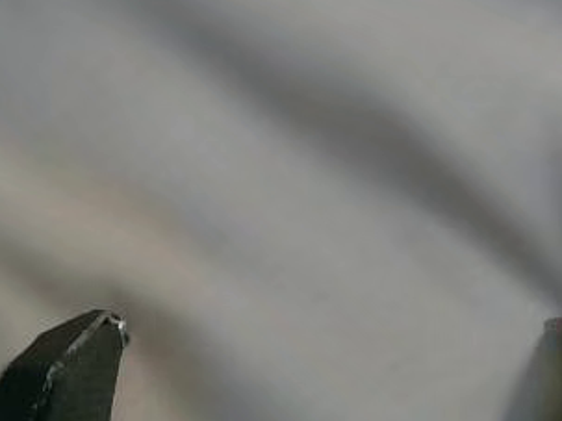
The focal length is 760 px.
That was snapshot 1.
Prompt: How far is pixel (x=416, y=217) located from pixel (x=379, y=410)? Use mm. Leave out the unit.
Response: 28

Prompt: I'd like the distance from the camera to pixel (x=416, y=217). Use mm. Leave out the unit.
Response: 111

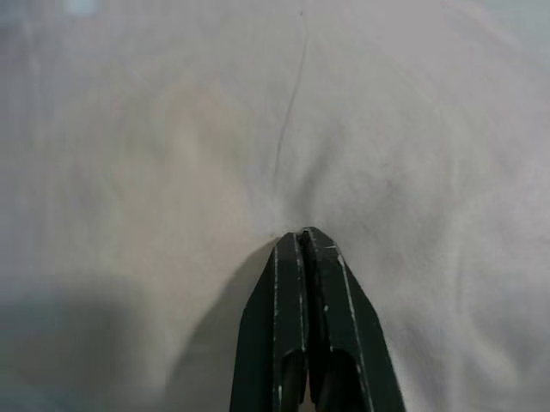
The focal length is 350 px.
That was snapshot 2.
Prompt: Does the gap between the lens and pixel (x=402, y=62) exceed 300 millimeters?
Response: No.

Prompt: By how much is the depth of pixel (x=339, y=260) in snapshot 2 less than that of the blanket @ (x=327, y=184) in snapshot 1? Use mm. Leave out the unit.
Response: 33

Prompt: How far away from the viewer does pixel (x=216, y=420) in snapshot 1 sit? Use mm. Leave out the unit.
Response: 105

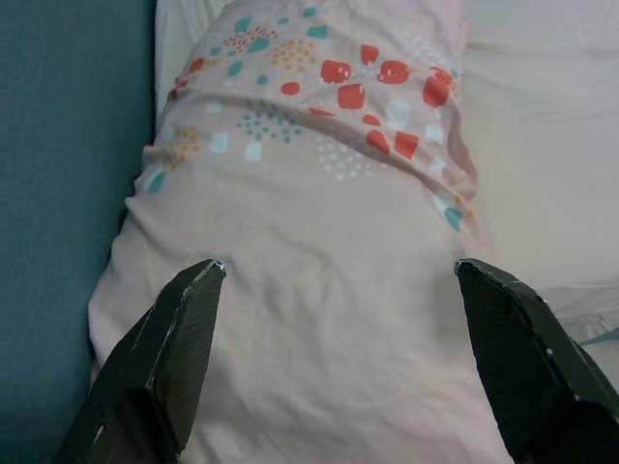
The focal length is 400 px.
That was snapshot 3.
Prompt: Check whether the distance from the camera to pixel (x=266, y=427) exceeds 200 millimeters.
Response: Yes.

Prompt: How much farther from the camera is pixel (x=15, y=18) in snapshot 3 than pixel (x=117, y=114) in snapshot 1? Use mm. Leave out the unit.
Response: 170

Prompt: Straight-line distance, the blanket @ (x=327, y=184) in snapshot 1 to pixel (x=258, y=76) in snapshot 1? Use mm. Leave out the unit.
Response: 20

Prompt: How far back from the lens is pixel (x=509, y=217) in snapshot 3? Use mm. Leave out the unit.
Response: 438

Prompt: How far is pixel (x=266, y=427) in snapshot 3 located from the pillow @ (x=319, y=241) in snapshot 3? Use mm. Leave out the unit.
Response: 138

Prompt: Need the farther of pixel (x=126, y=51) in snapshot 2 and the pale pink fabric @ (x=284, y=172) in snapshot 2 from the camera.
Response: pixel (x=126, y=51) in snapshot 2

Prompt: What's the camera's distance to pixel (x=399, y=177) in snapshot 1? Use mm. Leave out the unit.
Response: 111

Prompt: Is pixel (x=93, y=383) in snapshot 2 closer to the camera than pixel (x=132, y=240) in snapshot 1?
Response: Yes.

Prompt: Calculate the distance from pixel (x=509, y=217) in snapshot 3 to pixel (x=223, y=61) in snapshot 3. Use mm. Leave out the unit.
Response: 363

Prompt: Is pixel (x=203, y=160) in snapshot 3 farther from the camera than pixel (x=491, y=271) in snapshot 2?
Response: Yes.

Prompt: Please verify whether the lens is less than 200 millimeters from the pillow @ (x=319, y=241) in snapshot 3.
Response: No.

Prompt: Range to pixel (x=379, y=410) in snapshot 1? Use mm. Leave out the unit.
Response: 102

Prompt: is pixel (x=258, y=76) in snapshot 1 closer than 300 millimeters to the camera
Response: Yes.

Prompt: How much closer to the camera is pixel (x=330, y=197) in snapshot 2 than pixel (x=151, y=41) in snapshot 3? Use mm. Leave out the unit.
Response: 548

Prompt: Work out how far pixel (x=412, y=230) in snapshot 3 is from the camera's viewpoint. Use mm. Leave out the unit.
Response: 330

